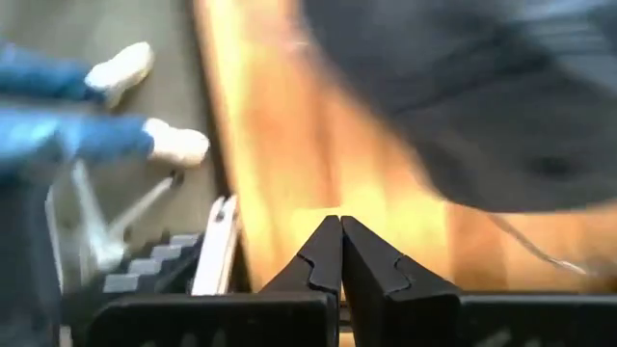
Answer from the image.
point 205,49 distance from lens: 26.8 centimeters
distance camera to point 205,37: 26.6 centimeters
depth of point 325,259: 7.1 centimeters
camera range to point 209,280: 24.9 centimeters
point 205,37 ↔ point 205,49 distance: 1.0 centimeters
point 412,161 camera range: 25.7 centimeters
point 302,36 camera depth: 25.2 centimeters
